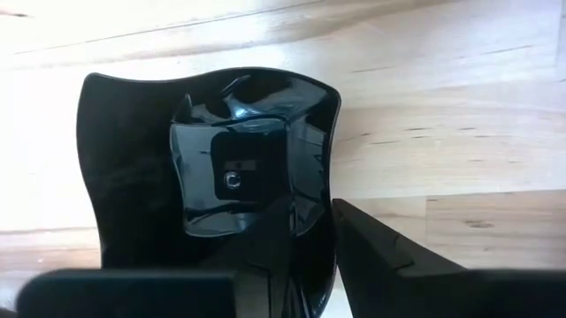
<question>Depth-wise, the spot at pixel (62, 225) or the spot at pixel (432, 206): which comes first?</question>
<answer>The spot at pixel (432, 206).</answer>
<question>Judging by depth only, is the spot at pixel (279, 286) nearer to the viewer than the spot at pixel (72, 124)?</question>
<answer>Yes.</answer>
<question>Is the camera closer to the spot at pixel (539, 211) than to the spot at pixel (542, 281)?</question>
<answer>No.</answer>
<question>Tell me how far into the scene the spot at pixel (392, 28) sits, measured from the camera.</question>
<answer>Around 4.0 inches.</answer>
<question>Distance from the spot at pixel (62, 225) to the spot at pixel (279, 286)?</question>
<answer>Around 5.9 inches.</answer>
